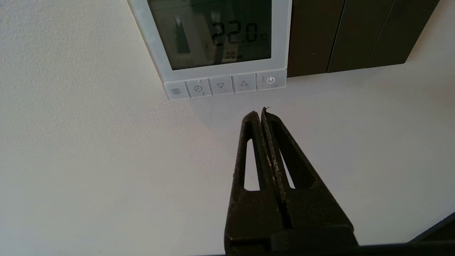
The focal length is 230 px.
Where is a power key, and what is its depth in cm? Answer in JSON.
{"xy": [271, 81], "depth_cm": 15.8}
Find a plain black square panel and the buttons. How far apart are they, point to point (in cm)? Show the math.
Plain black square panel: pixel (355, 32), depth ~ 14.0 cm
Buttons: pixel (221, 85), depth ~ 16.0 cm
Gap in the image plane ~ 8.9 cm
Depth gap = 16.0 - 14.0 = 2.0 cm
Straight-line distance = sqrt(gap in the image plane**2 + depth gap**2) = sqrt(8.9**2 + 2.0**2) = 9.1 cm
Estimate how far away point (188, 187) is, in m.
0.288
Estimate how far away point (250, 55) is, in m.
0.144
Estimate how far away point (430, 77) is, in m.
0.183
